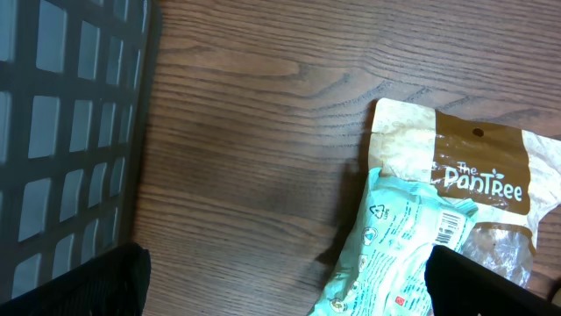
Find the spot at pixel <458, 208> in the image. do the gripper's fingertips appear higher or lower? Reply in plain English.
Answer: The gripper's fingertips are lower in the image.
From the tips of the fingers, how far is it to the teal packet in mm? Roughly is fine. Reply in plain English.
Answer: Straight-line range from the fingertips to the teal packet: 119 millimetres.
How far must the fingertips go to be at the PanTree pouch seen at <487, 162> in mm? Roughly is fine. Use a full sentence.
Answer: Measured from the fingertips, the PanTree pouch seen at <487, 162> is 178 millimetres away.
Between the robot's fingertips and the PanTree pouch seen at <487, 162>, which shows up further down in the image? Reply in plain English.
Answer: The robot's fingertips are further down in the image.
